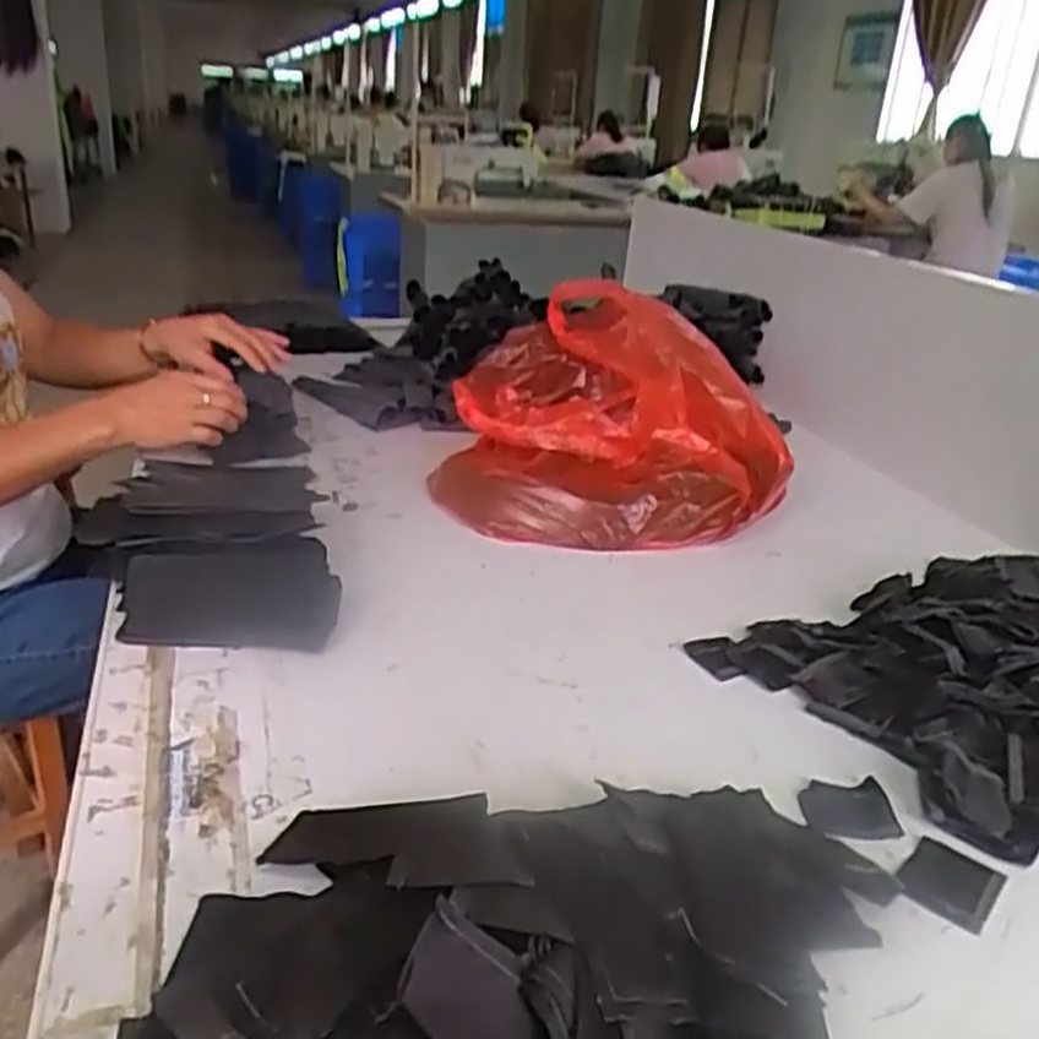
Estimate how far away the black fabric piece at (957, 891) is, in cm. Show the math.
Endpoints: (904, 862), (992, 907)
Real size ≈ 5.5 cm
Size in the image = √((992 − 904)² + (907 − 862)²) = 99 px
Focal length ≈ 940 px
Distance = focal length × real size / size in the image = 940 × 5.5 / 99 = 52.2 cm
